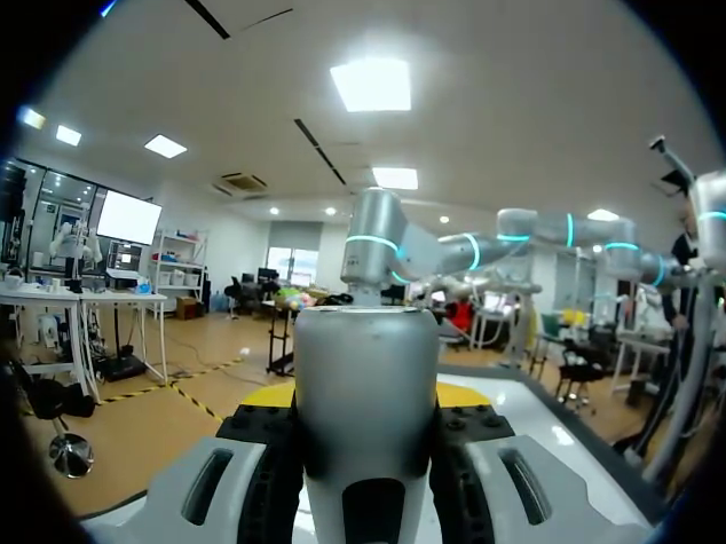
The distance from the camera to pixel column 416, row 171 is 305 cm.
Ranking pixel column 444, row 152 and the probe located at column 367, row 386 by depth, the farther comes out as pixel column 444, row 152.
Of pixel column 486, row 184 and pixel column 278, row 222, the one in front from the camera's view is pixel column 486, row 184.
